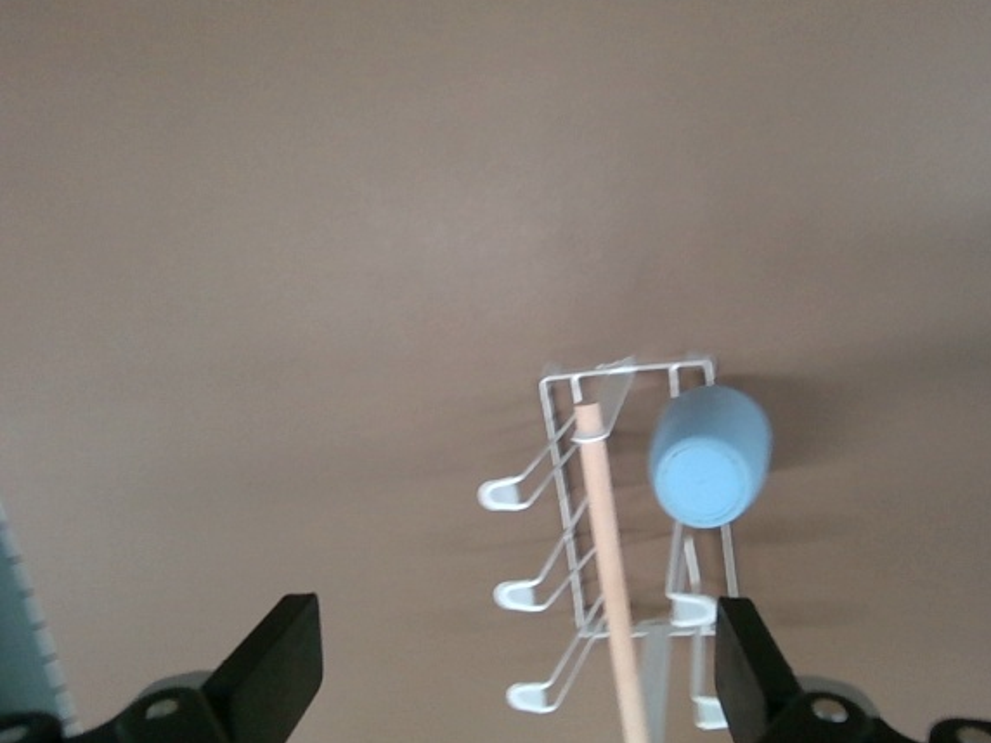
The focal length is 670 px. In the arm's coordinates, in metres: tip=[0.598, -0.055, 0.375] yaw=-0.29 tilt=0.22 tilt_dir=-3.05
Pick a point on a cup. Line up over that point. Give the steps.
Cup: at (709, 456)
Going straight down, the gripper lands at: (645, 381)
Error right in the picture ≈ 0.048 m
Error up in the picture ≈ -0.014 m
Picture right, in the arm's axes = (cos(yaw), sin(yaw)) = (cos(-0.29), sin(-0.29)) = (0.958, -0.286)
Picture up, in the arm's axes = (-sin(yaw), cos(yaw)) = (0.286, 0.958)
Move = error right × picture right + error up × picture up = 0.048 × (0.958, -0.286) + (-0.014) × (0.286, 0.958) = (0.042, -0.027) m
Target = tip + move = (0.598, -0.055) + (0.042, -0.027) = (0.640, -0.082) m
Distance to move = √(0.042² + (-0.027)²) = 0.050 m
Lined up already (within 0.02 m)? 0.050 ≥ 0.02, so no
